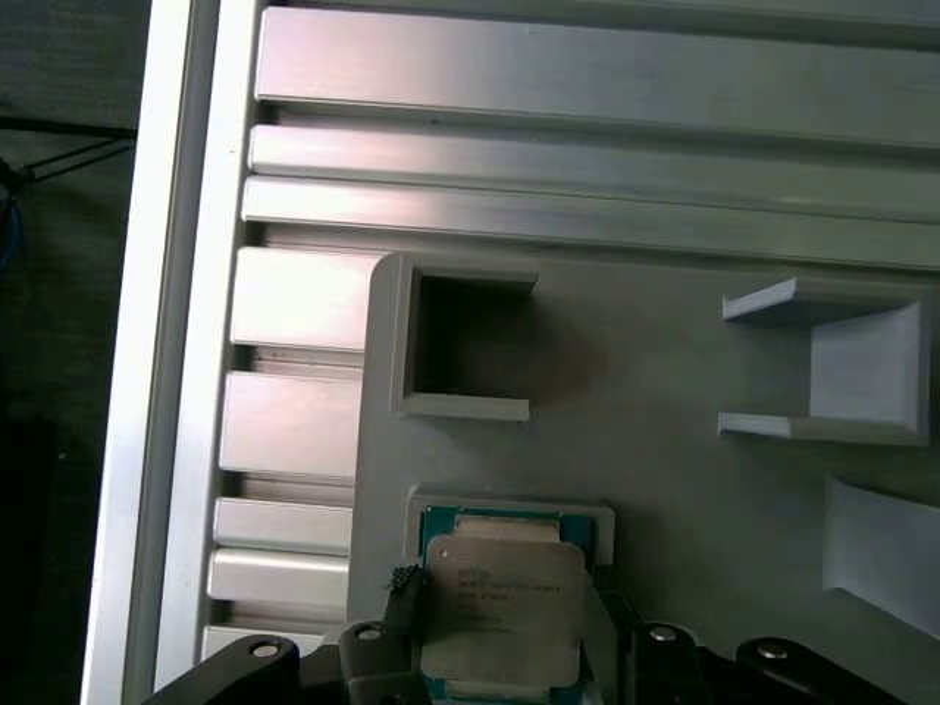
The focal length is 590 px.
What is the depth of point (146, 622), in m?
0.182
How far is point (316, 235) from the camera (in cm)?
18.9
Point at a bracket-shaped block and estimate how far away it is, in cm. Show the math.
Pixel: (870, 338)
Endpoints: (822, 440), (829, 283)
Apparent span = √((829 − 822)² + (440 − 283)²) = 157 px
Actual span ≈ 3.7 cm
Depth = focal length × actual span ÷ apparent span = 590 × 3.7 ÷ 157 = 13.9 cm
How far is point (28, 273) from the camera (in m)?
1.051
